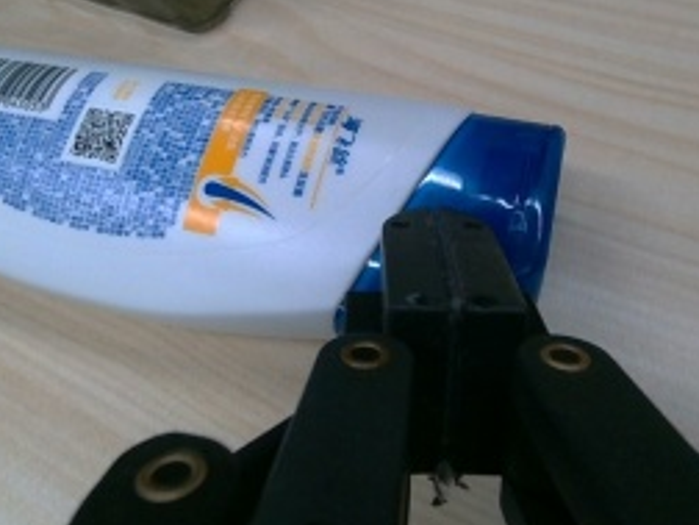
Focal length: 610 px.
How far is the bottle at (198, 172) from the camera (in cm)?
13.3
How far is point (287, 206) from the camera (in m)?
0.121
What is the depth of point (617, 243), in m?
0.142
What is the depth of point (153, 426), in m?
0.134
